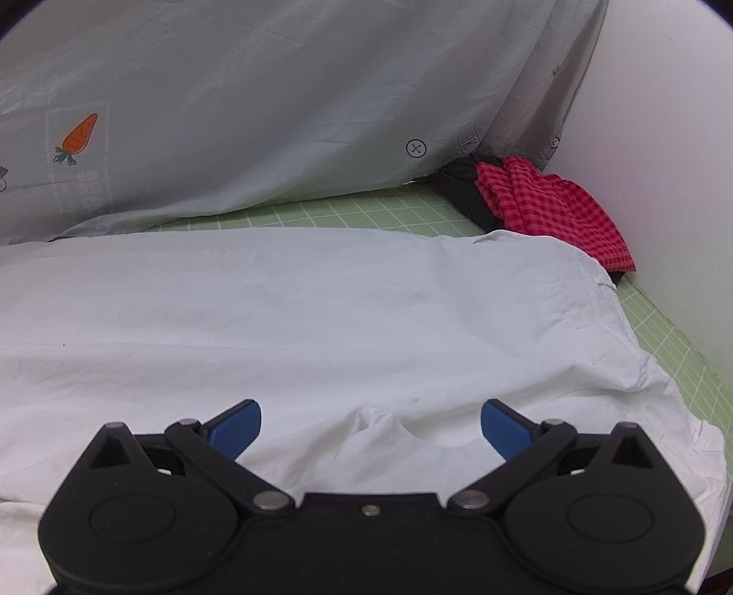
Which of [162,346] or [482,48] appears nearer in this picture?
[162,346]

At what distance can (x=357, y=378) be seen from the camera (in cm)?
25.8

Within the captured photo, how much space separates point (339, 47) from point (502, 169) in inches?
11.42

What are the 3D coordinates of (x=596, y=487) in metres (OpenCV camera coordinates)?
(0.044, 0.033, 0.051)

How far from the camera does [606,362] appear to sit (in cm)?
26.6

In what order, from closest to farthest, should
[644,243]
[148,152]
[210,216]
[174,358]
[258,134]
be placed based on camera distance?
[174,358]
[148,152]
[258,134]
[210,216]
[644,243]

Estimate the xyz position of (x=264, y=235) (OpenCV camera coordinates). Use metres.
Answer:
(-0.125, -0.095, 0.371)

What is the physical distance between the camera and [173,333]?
0.844 ft

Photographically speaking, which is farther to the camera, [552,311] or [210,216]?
[210,216]

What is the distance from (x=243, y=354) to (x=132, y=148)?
26.4 cm

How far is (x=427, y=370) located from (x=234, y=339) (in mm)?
159

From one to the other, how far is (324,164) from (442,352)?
0.899 feet

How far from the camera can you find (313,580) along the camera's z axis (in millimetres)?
38

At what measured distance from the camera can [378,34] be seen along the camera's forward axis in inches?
11.43

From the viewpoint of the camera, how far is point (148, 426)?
190 mm

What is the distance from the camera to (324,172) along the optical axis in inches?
16.04

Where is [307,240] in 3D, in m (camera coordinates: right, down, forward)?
(-0.074, -0.087, 0.378)

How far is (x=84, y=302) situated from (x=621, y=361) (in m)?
0.54

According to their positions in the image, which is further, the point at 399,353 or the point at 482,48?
the point at 482,48

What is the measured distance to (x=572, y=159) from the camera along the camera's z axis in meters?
0.52

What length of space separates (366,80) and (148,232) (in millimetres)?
319

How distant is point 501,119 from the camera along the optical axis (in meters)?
0.46

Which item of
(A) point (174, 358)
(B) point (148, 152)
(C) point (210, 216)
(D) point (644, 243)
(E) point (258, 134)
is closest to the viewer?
(A) point (174, 358)
